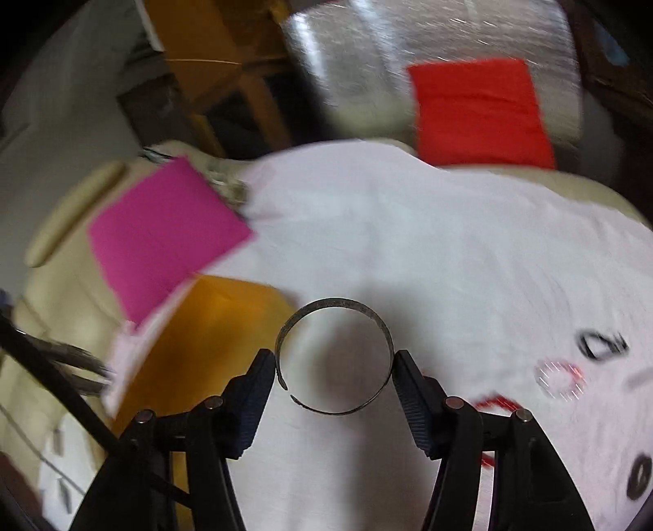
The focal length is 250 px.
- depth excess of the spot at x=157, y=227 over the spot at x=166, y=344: 14.3 centimetres.
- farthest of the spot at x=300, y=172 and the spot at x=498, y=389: The spot at x=300, y=172.
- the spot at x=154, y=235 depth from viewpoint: 46.7 centimetres.
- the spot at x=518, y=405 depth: 14.9 centimetres.
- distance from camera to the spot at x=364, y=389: 21.6 centimetres.
